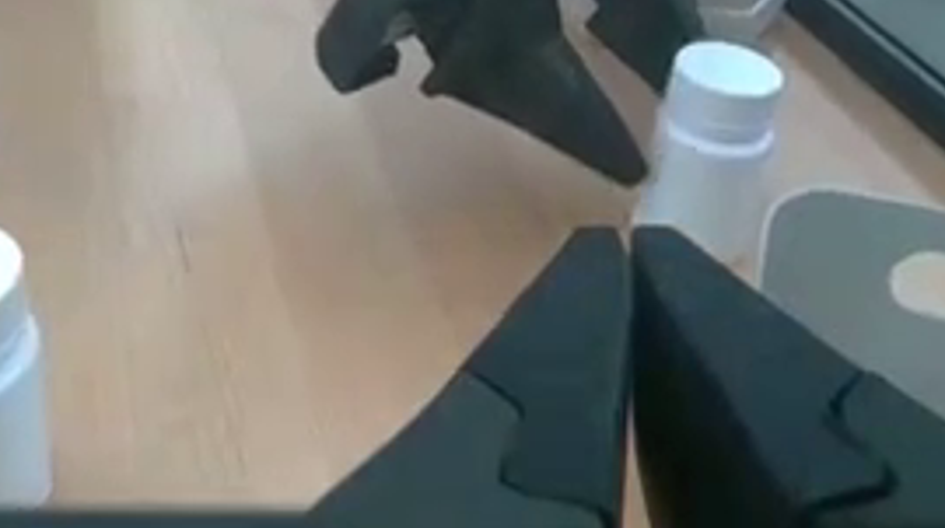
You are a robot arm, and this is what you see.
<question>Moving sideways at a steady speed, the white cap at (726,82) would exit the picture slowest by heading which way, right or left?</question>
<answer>left</answer>
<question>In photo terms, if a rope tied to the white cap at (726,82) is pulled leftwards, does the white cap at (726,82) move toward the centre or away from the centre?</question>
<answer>toward the centre</answer>
